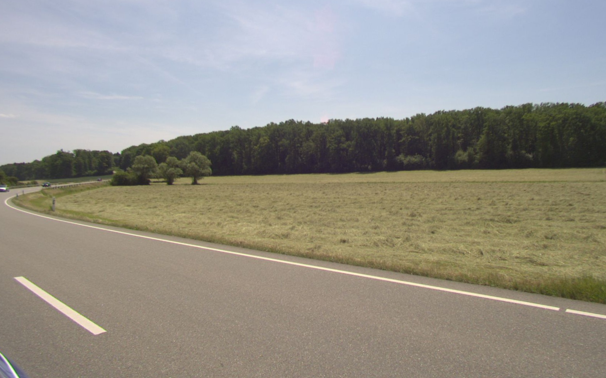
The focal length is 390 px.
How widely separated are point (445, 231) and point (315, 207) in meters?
18.2

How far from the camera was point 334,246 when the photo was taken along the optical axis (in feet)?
49.0

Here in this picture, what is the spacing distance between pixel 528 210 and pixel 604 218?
5.10 metres

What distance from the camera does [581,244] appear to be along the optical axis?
43.3 feet

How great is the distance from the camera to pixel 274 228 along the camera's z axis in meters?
20.9

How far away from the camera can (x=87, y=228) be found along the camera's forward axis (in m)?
16.3

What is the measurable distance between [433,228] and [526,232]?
13.3 feet

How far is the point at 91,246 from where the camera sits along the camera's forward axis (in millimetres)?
10659

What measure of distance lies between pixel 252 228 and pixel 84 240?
9.72 m

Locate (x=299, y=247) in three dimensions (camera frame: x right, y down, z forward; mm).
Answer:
(-114, 2242, 15278)

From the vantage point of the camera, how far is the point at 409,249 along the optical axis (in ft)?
44.3

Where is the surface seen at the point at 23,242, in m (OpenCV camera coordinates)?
(-8.40, 1.55, 12.03)

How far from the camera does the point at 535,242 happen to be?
13.0 meters

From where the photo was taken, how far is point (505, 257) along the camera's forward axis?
37.2 feet

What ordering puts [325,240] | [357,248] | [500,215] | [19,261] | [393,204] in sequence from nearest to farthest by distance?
[19,261] → [357,248] → [325,240] → [500,215] → [393,204]

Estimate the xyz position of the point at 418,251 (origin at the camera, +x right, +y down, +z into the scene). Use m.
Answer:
(3.98, 2.09, 13.14)

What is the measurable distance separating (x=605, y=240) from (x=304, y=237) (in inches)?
444

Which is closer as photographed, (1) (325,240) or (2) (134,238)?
(2) (134,238)

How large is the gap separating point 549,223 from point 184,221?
73.1 ft

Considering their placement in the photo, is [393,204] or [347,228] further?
[393,204]

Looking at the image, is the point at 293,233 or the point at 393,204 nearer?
the point at 293,233

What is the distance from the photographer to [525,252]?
11363mm

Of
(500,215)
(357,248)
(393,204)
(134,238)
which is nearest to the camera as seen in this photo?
(134,238)
